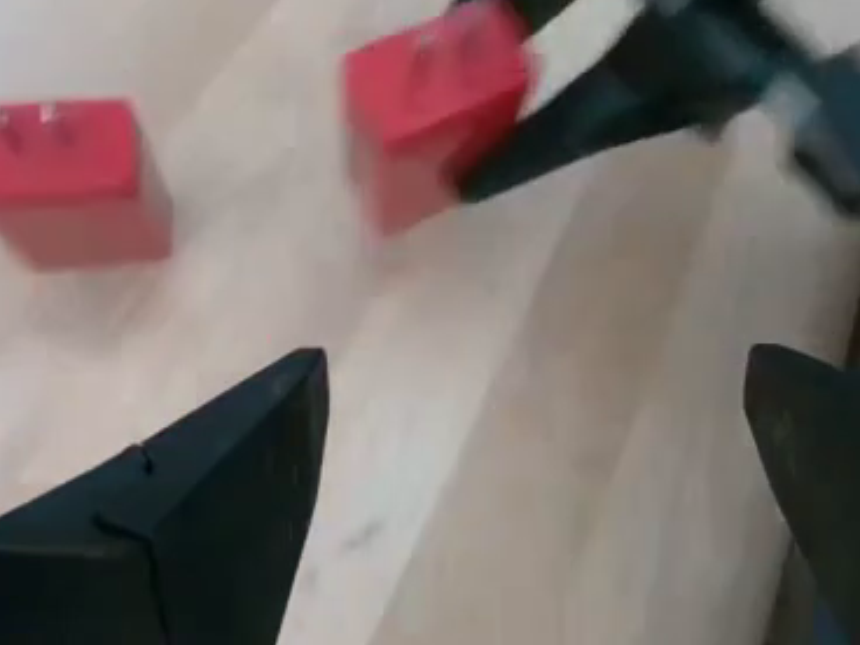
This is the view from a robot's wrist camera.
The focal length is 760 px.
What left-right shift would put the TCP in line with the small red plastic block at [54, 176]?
Left by 4.7 inches.
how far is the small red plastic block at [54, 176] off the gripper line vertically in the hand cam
Up by 0.1 inches.
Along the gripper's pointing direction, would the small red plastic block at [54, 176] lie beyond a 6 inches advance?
No.
